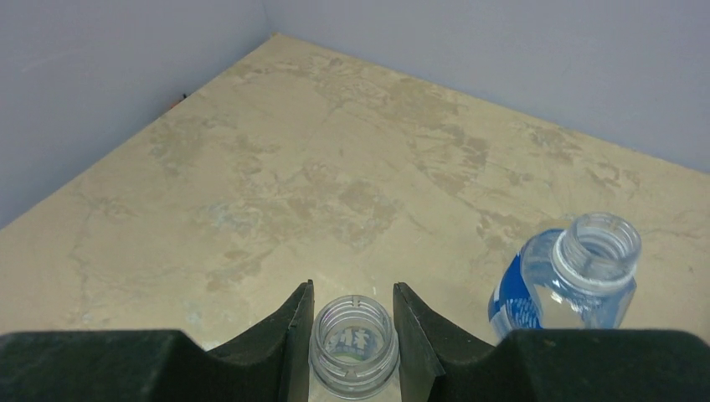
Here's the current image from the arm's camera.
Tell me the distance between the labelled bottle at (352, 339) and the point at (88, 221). approx. 44.3 cm
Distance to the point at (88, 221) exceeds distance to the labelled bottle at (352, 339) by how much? approx. 29.9 cm
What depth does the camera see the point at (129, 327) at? approx. 35.0 cm
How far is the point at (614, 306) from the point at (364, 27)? approx. 51.6 cm
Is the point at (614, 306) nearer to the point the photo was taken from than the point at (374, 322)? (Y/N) N
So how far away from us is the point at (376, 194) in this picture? approx. 42.7 cm
